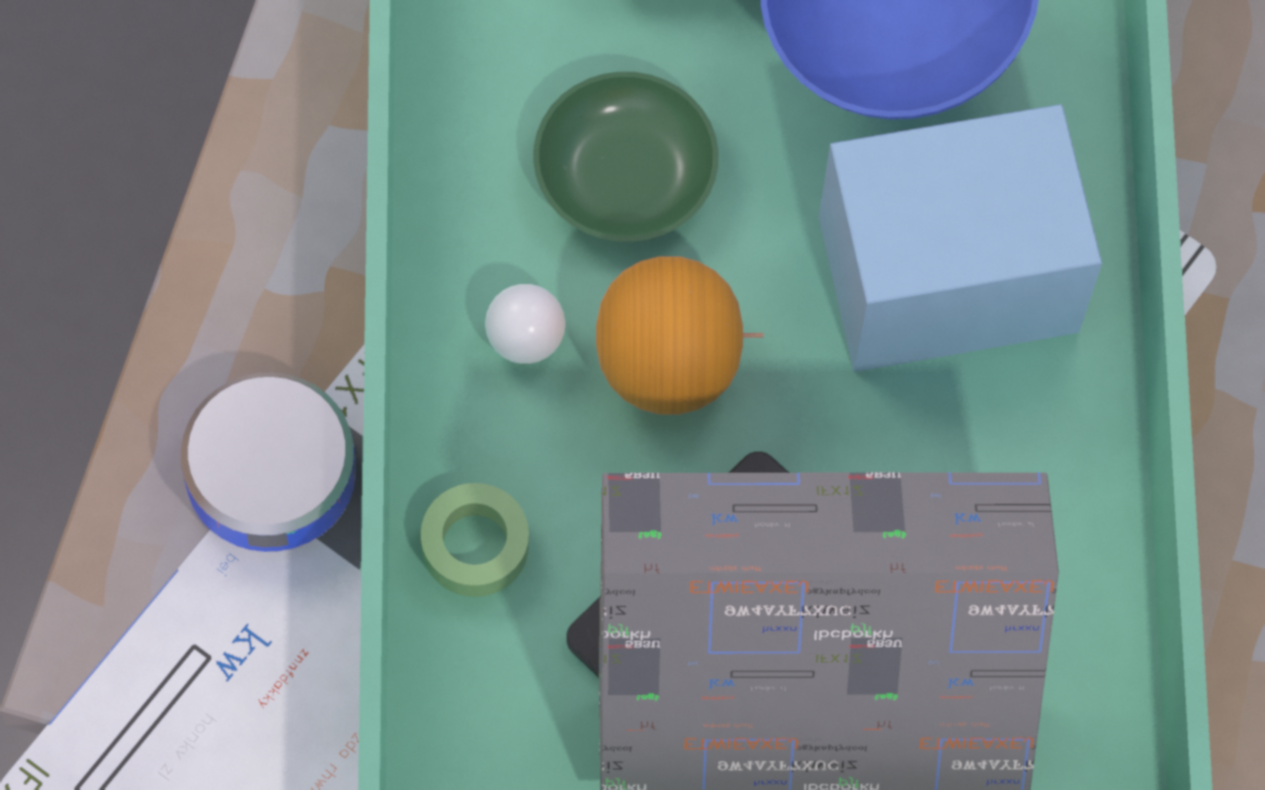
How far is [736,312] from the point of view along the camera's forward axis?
206.0cm

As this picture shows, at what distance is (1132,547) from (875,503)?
21.1 centimetres

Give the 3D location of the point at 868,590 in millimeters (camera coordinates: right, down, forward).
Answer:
(107, 89, 1903)

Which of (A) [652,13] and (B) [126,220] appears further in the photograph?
(B) [126,220]

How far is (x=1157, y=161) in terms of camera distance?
207.8 cm

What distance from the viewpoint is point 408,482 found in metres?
2.09

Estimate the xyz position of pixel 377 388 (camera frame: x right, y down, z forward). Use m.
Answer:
(-0.124, -0.003, 2.028)

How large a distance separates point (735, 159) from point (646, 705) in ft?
1.09

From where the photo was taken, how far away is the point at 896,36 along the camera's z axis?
212.4 cm

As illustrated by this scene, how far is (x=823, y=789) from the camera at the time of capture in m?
2.00

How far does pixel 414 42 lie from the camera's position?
2172 millimetres

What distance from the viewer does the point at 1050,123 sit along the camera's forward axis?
205.9cm

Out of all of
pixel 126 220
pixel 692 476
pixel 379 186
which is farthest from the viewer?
pixel 126 220

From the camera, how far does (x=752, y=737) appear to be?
6.484 ft

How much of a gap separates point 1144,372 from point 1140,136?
12.1cm

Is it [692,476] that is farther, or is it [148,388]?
[148,388]

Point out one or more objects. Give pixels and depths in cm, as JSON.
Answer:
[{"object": "bowl", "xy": [626, 156], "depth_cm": 214.8}]

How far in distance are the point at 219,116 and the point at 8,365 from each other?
100.0 cm
